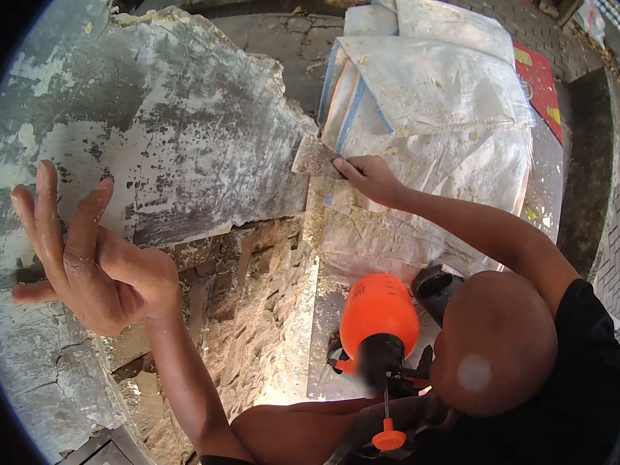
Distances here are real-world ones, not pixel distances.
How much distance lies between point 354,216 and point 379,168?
0.152m

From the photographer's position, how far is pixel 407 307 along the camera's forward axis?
368 millimetres

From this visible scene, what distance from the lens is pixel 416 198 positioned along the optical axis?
0.344 meters

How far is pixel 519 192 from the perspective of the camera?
0.370 metres

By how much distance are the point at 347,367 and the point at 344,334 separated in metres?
0.098

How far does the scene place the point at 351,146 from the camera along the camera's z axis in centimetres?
44.6

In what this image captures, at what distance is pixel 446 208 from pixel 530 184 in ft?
1.195

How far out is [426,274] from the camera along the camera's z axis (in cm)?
47.9

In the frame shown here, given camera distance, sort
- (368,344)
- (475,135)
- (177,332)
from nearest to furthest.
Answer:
(177,332) < (368,344) < (475,135)

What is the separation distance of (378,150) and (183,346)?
1.542 feet

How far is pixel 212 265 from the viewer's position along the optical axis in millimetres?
338

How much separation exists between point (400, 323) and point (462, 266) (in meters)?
0.226

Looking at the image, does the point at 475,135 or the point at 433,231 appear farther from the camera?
the point at 433,231

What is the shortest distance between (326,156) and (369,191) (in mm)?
95

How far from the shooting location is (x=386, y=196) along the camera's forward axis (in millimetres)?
382

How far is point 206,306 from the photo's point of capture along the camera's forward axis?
35.6cm

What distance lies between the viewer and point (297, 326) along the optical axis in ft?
4.277

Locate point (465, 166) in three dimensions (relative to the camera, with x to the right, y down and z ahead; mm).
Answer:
(319, -140, 407)

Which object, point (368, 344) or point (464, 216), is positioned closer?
point (464, 216)

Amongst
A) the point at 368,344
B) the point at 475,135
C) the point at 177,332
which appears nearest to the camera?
the point at 177,332

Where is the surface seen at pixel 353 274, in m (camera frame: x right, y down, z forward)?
(0.101, 0.097, 0.544)

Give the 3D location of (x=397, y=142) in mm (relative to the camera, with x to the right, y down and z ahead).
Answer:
(174, -185, 440)
